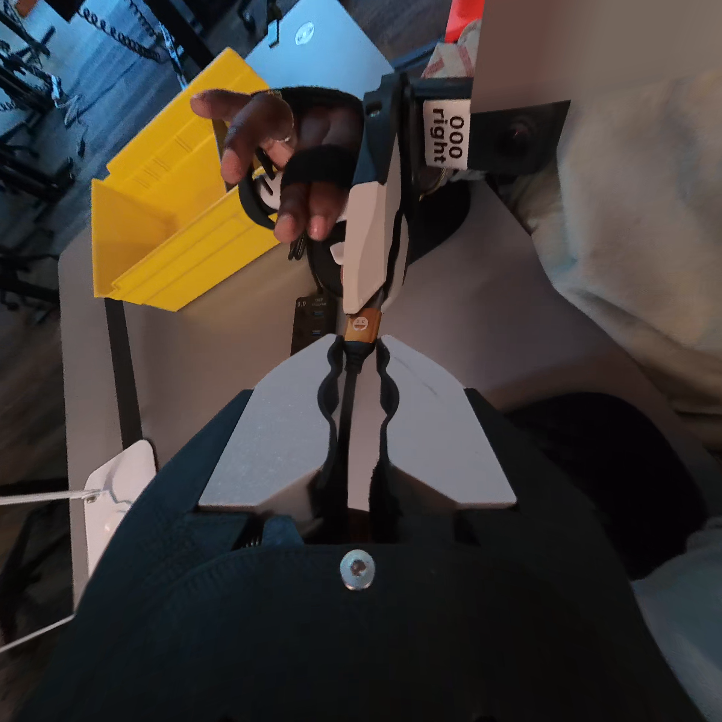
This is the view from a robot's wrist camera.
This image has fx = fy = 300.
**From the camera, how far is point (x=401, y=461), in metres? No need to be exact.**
0.07 metres.

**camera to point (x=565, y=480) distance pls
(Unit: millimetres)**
68 millimetres.

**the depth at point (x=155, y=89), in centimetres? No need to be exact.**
210 centimetres.

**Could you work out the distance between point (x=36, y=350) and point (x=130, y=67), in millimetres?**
2244 millimetres.

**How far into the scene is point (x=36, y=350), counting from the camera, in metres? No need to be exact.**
2.13 metres.

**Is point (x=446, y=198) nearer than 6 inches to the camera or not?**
No.

